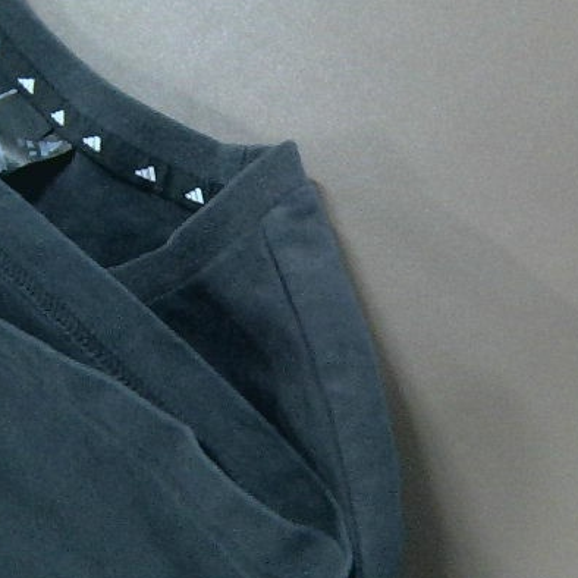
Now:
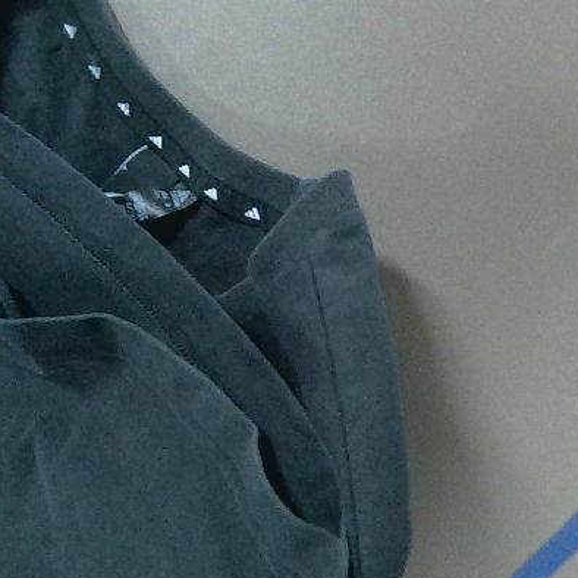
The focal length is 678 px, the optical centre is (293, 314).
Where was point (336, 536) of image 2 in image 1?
moved
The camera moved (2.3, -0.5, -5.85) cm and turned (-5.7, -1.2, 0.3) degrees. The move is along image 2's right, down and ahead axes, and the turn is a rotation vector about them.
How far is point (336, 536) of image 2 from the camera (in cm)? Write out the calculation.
Match in image 1: it moved, so can't triangulate
Estimated depth: about 18.0 cm
